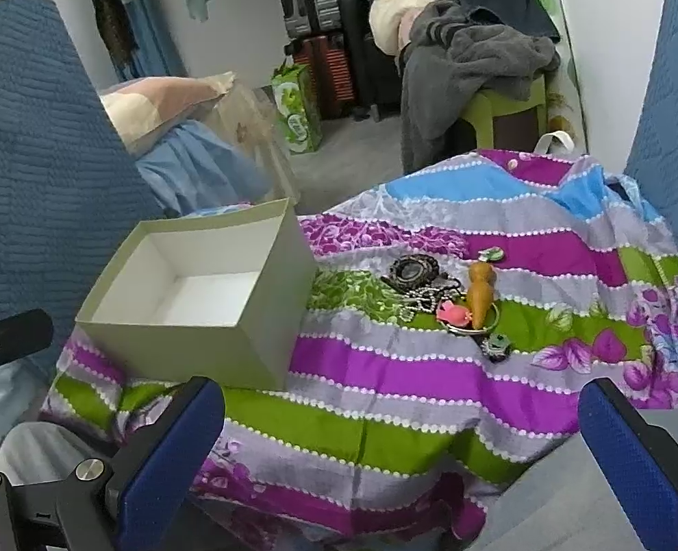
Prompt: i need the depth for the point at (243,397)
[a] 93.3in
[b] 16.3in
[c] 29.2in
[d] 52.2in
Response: b

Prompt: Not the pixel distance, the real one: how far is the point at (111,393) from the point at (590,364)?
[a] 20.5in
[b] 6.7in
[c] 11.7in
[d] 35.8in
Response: a

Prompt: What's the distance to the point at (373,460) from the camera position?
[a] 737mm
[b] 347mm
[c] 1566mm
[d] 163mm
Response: b

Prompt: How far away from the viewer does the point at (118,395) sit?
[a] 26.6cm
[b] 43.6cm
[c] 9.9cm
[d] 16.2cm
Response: b

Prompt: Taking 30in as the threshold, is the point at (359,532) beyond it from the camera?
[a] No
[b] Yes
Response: a

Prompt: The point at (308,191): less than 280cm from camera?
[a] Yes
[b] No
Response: a

